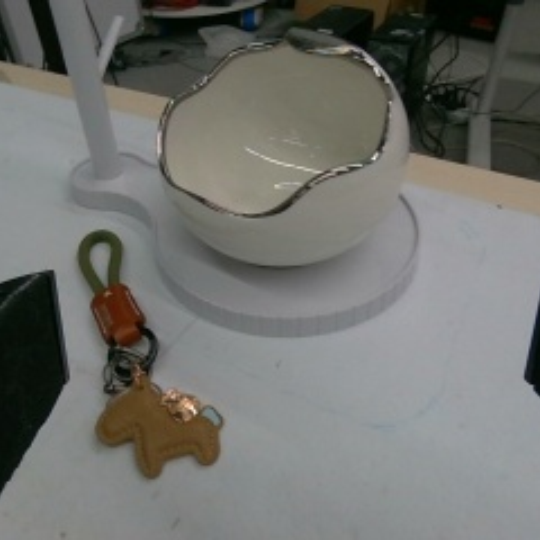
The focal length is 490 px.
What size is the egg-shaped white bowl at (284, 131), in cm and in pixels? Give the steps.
True size ≈ 12.9 cm
Edge pixels: (158, 153), (408, 153)
Size in pixels = 408 - 158 = 250 px
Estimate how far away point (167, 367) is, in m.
0.250
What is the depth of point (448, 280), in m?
0.287
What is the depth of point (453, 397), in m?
0.230
